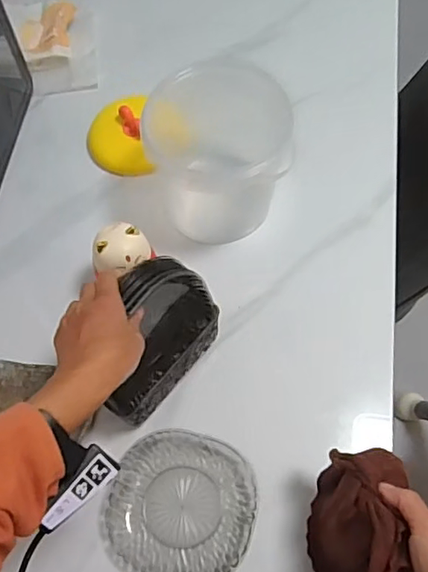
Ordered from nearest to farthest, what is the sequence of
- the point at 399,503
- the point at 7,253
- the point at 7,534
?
the point at 7,534, the point at 399,503, the point at 7,253

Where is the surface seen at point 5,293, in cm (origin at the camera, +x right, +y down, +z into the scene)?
(-27.2, 1.0, 69.7)

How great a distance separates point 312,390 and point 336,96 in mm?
463

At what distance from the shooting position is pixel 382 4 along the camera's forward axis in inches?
35.46

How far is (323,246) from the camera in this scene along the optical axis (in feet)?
2.297

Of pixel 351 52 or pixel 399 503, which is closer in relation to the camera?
pixel 399 503

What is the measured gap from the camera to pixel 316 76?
883 millimetres

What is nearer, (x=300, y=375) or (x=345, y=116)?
(x=300, y=375)

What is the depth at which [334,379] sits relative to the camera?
62.0 centimetres

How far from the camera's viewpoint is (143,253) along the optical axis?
0.605 m

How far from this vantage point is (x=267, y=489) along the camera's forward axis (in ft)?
1.809

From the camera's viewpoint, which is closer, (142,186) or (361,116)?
(142,186)

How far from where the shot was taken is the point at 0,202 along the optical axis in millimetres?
747

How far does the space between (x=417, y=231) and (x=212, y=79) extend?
0.477 m

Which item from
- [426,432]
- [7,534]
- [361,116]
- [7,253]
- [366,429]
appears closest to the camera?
[7,534]

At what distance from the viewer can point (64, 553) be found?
52.1 centimetres

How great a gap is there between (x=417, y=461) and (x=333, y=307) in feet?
2.857

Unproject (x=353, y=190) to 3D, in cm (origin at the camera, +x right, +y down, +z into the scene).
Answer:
(18.4, -12.3, 75.0)

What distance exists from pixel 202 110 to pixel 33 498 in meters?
0.469

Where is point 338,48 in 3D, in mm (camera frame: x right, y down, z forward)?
(189, -362, 894)

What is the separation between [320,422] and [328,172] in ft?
1.180

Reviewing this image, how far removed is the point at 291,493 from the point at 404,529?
158 millimetres

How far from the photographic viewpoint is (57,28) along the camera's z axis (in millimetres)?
845
